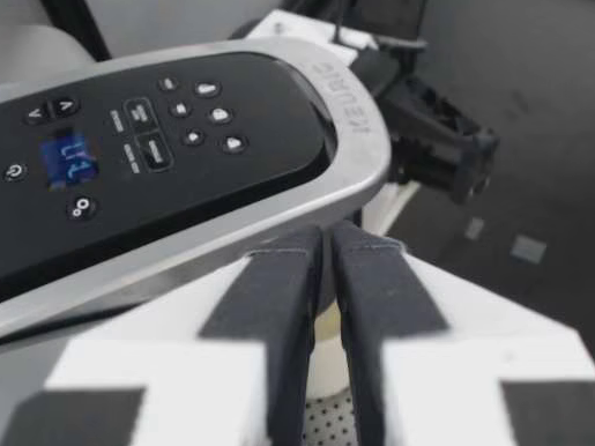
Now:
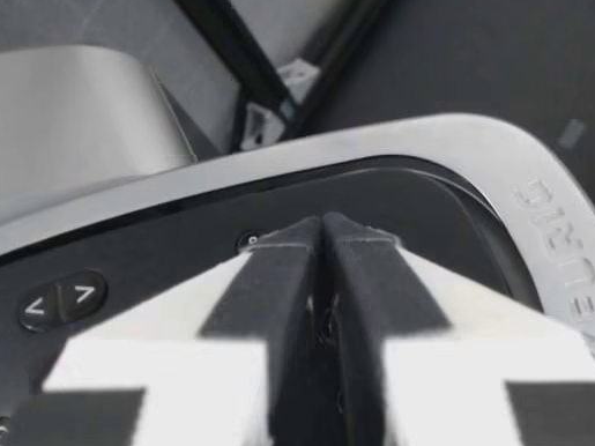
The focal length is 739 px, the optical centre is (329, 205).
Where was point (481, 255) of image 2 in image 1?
[294, 88]
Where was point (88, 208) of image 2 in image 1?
[64, 76]
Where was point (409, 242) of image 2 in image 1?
[255, 83]
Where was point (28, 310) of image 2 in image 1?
[29, 117]
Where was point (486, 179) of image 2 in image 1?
[296, 61]
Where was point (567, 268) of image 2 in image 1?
[341, 96]
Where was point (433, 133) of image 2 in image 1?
[266, 43]
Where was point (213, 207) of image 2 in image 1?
[142, 70]
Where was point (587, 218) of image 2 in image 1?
[350, 77]
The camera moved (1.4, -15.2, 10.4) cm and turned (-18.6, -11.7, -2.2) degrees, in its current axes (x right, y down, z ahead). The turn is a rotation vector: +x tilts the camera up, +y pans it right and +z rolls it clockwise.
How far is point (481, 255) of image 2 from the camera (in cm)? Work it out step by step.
Same point in image 1: (294, 88)
Lens distortion: small
Corrected for the turn = (294, 88) rotated by (18.6, 11.7, 2.2) degrees = (462, -184)
Shift in y = -184 - 255 = -439 px
Pixels from centre = -184 - 205 = -389 px
Depth = (focal length * move down - pixels from centre * move ahead) / shift = (739 * (-15.2) - (-389) * 10.4) / (-439) = (-11232.8 - (-4045.6)) / (-439) = -7187.2 / (-439) = 16.4 cm
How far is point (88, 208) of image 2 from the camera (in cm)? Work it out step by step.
Same point in image 1: (64, 76)
Lens distortion: small
Corrected for the turn = (64, 76) rotated by (18.6, 11.7, 2.2) degrees = (215, -190)
Shift in y = -190 - 208 = -398 px
Pixels from centre = -190 - 205 = -395 px
Depth = (focal length * move down - pixels from centre * move ahead) / shift = (739 * (-15.2) - (-395) * 10.4) / (-398) = (-11232.8 - (-4108)) / (-398) = -7124.8 / (-398) = 17.9 cm
